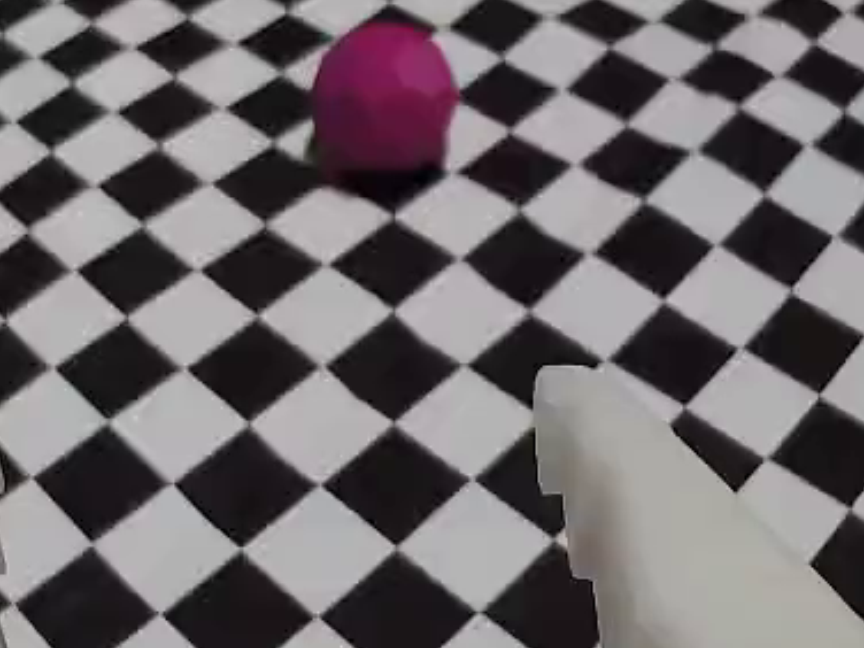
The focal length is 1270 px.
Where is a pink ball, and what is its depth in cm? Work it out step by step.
Pixel: (382, 83)
Edges: (384, 24), (384, 171)
Span in pixels = 171 - 24 = 147 px
Physical span ≈ 3.3 cm
Distance = focal length × physical span / span in pixels = 1270 × 3.3 / 147 = 28.5 cm
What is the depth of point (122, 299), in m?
0.267
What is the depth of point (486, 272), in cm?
27.0
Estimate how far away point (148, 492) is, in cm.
23.0
